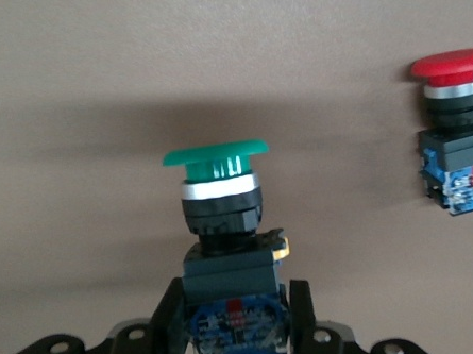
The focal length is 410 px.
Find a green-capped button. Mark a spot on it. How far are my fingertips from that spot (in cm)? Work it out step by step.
Where the fingertips would meet: at (242, 304), depth ~ 16.4 cm
Green-capped button: at (225, 161), depth ~ 15.0 cm
Ahead = object depth - fingertip depth = 15.0 - 16.4 = -1.4 cm
Right of the fingertips ~ -0.5 cm
Down from the fingertips ~ -5.7 cm
Total distance = sqrt(ahead**2 + right**2 + down**2) = sqrt((-1.4)**2 + (-0.5)**2 + (-5.7)**2) = 5.9 cm
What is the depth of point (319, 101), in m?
0.21
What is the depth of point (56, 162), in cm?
21.0
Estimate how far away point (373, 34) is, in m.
0.21
